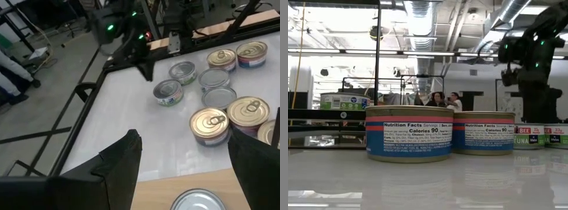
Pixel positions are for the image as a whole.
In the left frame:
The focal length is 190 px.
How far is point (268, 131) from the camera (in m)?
0.36
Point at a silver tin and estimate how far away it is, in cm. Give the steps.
Position in the image: (197, 201)
Edge pixels: (175, 199), (219, 199)
Span in pixels = 219 - 175 = 44 px
Real span ≈ 6.7 cm
Distance from the camera = focal length · real span / span in pixels = 190 · 6.7 / 44 = 28.9 cm
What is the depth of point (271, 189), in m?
0.07
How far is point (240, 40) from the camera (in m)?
0.69
